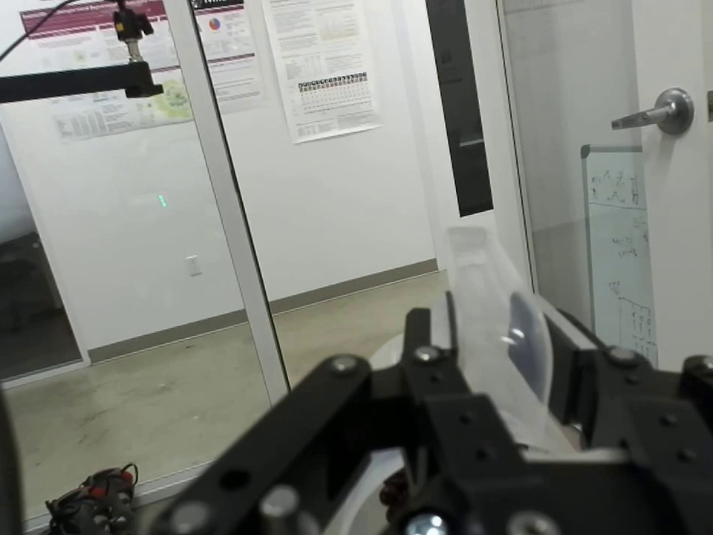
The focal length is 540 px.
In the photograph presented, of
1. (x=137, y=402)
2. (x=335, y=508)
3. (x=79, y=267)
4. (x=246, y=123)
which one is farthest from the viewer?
(x=246, y=123)

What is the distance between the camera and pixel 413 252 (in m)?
3.988

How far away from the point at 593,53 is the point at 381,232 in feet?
8.066

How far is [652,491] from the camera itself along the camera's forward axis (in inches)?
3.27

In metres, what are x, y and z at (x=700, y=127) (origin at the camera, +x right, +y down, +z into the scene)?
(0.724, -0.295, 1.114)

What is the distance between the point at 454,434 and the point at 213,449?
7.746 ft

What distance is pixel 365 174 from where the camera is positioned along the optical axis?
12.370ft

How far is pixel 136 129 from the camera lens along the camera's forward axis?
2.998 meters

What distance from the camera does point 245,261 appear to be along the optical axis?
1950mm

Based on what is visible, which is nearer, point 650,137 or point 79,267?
point 650,137

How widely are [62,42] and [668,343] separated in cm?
283.6

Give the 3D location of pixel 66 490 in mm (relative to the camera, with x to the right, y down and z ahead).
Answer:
(-1143, 883, 2214)

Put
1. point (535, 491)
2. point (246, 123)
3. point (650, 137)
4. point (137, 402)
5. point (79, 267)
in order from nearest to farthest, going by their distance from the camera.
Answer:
point (535, 491), point (650, 137), point (137, 402), point (79, 267), point (246, 123)

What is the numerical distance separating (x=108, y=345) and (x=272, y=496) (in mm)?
3557

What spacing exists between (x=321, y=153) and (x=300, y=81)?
1.552 ft

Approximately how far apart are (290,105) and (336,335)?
1.521 metres

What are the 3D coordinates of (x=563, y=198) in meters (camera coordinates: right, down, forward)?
(0.701, -0.236, 1.813)

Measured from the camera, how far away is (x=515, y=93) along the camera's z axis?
78.31 inches

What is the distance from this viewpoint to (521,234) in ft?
7.035

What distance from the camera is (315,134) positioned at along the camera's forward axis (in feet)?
11.937

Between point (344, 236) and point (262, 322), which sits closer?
point (262, 322)

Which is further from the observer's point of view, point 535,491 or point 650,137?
point 650,137

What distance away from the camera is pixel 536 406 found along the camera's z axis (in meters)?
0.133
